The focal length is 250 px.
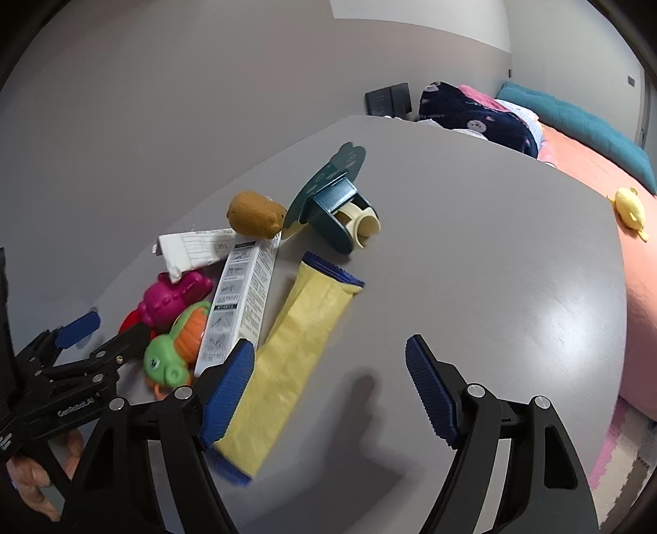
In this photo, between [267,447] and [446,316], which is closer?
[267,447]

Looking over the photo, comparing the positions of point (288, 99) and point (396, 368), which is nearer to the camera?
point (396, 368)

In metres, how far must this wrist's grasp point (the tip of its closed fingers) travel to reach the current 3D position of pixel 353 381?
0.028

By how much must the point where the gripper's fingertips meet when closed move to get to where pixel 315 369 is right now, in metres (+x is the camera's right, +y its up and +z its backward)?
(-0.009, -0.020, -0.016)

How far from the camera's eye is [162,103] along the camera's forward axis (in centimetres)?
20.5

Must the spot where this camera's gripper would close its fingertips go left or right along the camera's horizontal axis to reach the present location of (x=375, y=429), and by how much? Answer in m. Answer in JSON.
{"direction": "right", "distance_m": 0.024}

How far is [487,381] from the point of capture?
116 mm

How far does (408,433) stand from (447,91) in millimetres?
664

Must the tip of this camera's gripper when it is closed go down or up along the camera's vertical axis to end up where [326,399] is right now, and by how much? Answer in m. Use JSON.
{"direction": "down", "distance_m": 0.034}

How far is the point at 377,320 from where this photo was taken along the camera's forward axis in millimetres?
158

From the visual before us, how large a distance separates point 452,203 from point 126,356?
0.955 ft

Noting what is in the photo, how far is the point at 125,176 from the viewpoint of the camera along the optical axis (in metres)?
0.218

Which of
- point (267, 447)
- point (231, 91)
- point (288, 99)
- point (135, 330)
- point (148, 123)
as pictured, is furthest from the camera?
point (288, 99)

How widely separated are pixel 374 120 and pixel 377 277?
36.8cm

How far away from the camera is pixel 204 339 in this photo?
0.463 feet

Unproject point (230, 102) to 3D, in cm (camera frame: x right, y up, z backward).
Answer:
(-13.6, 24.1, -27.0)

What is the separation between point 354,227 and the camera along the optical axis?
173 mm

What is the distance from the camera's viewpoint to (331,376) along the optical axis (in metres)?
0.141

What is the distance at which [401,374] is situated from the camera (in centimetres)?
13.3

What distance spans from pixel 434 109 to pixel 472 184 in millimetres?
388

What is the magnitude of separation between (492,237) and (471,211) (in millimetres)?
37

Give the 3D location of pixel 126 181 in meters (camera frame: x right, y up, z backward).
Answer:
(-0.253, 0.118, -0.222)

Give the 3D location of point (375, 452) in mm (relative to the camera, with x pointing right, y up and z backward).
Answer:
(24, -93, -108)

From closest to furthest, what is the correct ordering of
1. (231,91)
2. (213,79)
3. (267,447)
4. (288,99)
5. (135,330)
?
(267,447)
(135,330)
(213,79)
(231,91)
(288,99)

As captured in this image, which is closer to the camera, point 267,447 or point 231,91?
point 267,447

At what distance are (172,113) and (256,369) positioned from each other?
315mm

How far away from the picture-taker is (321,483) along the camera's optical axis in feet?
0.331
